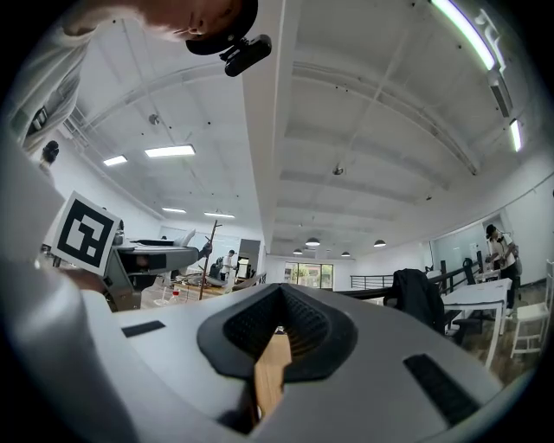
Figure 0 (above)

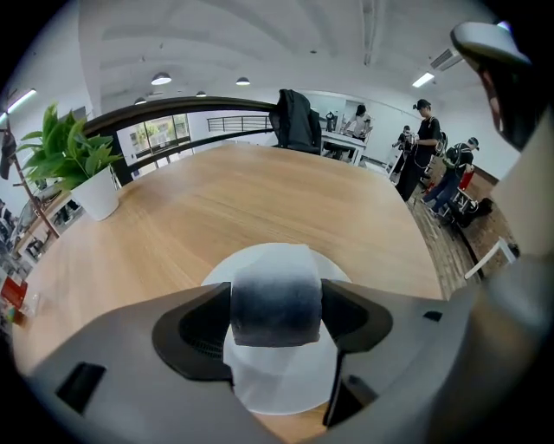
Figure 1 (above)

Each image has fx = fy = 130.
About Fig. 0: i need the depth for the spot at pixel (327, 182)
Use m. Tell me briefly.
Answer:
It's roughly 3.63m from the lens.
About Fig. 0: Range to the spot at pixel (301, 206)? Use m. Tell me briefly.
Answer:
Roughly 5.02m from the viewpoint.
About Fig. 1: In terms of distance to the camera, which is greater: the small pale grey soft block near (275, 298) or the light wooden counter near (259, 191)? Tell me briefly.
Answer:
The light wooden counter is the more distant one.
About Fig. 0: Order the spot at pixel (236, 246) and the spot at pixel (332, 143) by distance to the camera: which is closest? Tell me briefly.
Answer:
It's the spot at pixel (332, 143).
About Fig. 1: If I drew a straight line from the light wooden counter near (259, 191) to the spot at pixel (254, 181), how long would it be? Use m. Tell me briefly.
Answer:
It comes to 0.05m.
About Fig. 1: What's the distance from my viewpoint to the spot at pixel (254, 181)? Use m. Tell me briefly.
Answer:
It's about 0.29m away.
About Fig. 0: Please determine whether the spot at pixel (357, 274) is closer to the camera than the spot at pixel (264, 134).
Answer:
No
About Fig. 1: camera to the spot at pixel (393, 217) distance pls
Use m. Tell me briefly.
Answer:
0.23m, roughly.
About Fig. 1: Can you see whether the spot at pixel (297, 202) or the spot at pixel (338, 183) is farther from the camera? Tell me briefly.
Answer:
the spot at pixel (338, 183)
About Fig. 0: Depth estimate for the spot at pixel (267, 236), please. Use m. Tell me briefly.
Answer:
4.22m from the camera.
